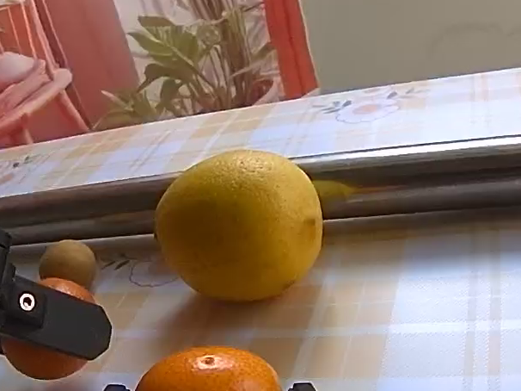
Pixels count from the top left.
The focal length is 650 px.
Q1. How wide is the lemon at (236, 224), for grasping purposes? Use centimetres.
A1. 6.2 centimetres.

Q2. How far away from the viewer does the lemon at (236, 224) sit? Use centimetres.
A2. 21.9 centimetres.

